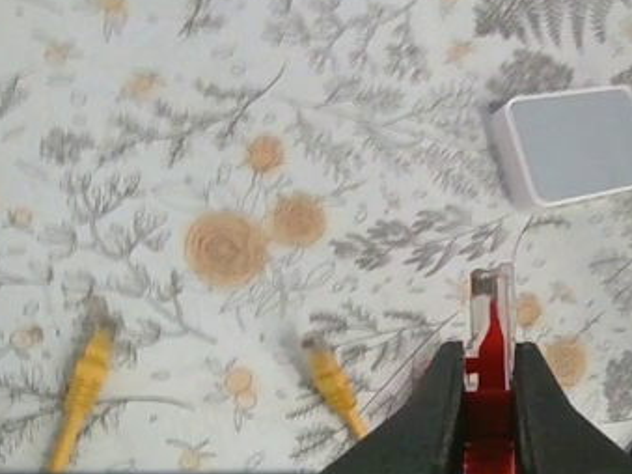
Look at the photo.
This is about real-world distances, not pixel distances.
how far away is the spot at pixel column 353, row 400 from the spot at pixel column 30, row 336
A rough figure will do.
15 centimeters.
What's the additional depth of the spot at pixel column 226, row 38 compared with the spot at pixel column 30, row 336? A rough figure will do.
6 centimeters.
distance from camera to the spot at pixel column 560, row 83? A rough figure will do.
51 centimeters.
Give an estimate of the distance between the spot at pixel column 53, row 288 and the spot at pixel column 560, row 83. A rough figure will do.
32 centimeters.
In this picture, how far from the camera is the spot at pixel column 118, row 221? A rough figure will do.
41 centimeters.
